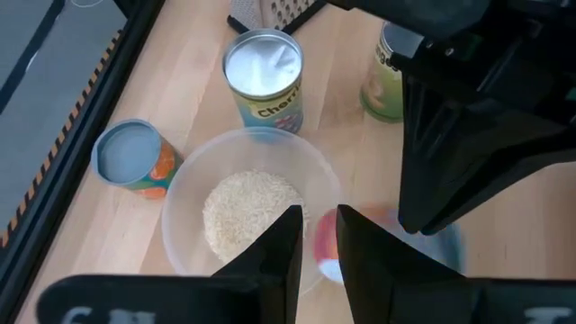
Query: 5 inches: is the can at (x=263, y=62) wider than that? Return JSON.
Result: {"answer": false}
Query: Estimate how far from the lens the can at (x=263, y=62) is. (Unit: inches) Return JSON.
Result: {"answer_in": 9.5}
